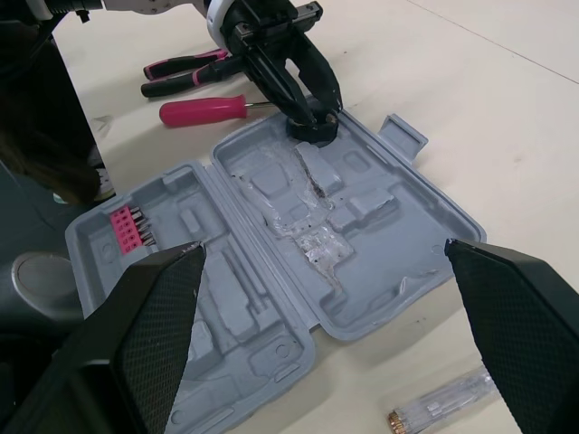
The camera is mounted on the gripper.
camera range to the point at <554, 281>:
0.068 m
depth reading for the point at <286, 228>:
0.264 m
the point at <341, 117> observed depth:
0.310 m
